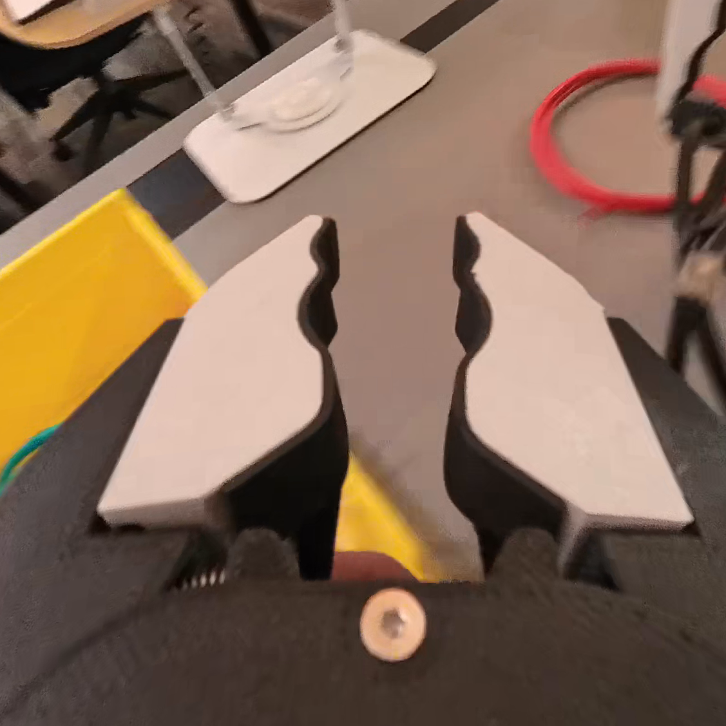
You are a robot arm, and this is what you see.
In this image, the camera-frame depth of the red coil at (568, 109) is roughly 363 mm.
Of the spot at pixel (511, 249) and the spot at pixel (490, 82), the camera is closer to the spot at pixel (511, 249).
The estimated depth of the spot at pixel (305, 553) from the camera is 256 mm.
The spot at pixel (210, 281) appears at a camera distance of 401 mm.
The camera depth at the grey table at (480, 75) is 414 mm.
